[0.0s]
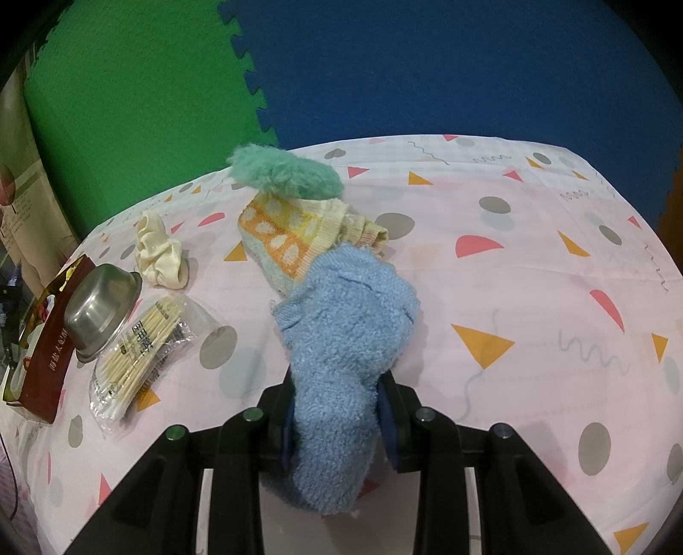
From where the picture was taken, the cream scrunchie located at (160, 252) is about 19.0 centimeters away.
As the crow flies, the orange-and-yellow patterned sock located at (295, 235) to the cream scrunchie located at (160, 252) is 13.0 centimeters.
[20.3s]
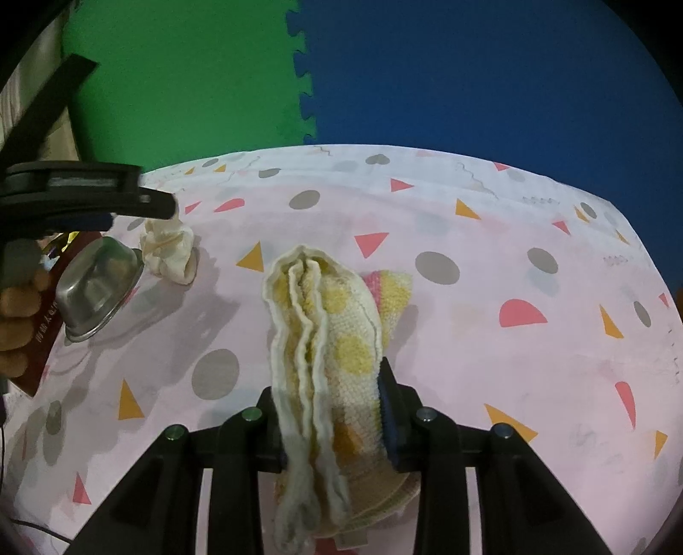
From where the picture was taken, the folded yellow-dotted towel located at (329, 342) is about 9.6 centimeters away.
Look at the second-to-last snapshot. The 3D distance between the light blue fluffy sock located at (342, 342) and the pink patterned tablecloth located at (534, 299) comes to 12.9 centimeters.
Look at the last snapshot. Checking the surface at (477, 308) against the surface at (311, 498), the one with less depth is the surface at (311, 498).
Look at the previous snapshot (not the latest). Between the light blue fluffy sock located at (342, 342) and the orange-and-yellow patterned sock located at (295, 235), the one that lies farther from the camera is the orange-and-yellow patterned sock.
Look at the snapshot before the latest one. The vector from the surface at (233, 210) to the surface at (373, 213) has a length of 17.0 centimeters.
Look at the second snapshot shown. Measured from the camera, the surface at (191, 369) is 13.4 centimeters away.
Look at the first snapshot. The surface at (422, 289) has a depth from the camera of 15.4 centimeters.
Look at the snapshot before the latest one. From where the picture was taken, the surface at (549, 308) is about 12.3 centimeters away.
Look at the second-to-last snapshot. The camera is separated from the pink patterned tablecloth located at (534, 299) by 13.0 centimeters.
